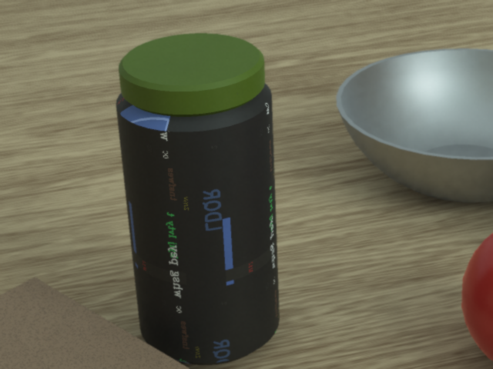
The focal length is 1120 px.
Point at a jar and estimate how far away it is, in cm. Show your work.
Pixel: (200, 195)
Opposite edges: (186, 34), (221, 363)
Span in the image = √((221 - 186)² + (363 - 34)²) = 331 px
Real span ≈ 16.2 cm
Depth = focal length × real span / span in the image = 1120 × 16.2 / 331 = 54.8 cm
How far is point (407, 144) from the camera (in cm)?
75.1
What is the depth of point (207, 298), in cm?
53.5
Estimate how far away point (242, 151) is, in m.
0.51
